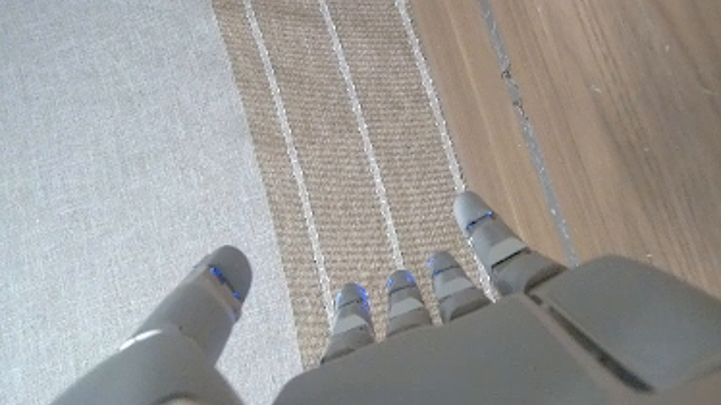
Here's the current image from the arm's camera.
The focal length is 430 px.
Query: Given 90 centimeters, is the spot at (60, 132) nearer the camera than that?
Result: yes
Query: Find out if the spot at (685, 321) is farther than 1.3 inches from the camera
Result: yes
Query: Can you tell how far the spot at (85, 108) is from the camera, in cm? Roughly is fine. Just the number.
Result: 65
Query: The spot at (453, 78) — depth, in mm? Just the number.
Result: 479
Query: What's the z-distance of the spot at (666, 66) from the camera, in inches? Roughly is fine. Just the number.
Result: 7
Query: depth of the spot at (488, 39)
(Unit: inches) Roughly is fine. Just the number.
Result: 14
